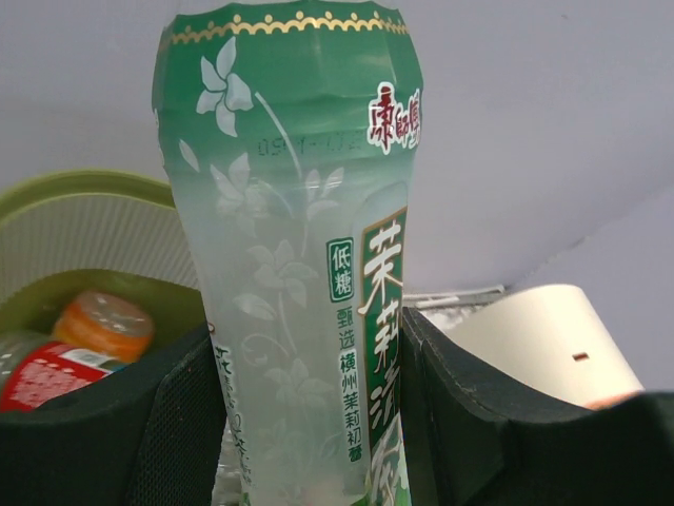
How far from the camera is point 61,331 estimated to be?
12.95 inches

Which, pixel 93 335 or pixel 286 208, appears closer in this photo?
pixel 286 208

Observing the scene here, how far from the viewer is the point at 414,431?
100 millimetres

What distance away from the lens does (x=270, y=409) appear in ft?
0.345

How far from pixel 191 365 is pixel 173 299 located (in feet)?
1.027

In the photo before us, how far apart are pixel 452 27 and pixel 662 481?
1.208 feet

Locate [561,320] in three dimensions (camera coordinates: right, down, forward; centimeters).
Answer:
(30.1, 9.1, 60.6)

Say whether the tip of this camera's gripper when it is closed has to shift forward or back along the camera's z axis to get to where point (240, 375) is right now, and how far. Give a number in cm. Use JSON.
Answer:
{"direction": "back", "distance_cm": 4.6}

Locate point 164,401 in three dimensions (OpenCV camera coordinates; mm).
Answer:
(-31, 27, 82)

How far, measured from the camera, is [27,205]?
0.261 metres

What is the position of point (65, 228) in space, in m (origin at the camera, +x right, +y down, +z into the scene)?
(-0.178, -0.016, 0.298)

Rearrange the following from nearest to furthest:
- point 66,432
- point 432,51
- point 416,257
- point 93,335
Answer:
point 66,432, point 93,335, point 432,51, point 416,257

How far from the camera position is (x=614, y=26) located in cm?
40.0

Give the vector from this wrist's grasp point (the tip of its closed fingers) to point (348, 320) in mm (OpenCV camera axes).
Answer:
(9, -6, -50)

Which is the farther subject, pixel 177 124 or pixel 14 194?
pixel 14 194

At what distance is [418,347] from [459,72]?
1.123 ft

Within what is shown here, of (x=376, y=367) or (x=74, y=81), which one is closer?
(x=376, y=367)

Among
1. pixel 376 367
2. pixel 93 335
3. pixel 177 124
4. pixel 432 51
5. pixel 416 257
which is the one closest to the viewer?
pixel 177 124

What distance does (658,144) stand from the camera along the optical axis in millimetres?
661

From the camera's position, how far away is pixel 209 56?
0.264 feet

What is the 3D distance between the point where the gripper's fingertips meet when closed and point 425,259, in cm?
61.2

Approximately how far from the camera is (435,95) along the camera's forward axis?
404 millimetres

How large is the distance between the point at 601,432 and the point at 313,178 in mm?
62

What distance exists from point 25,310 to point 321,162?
0.334 metres

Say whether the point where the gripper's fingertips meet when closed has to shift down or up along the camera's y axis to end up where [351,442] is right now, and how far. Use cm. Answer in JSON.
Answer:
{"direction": "down", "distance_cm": 2.6}

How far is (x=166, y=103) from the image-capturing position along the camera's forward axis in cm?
8.3

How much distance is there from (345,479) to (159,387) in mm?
57
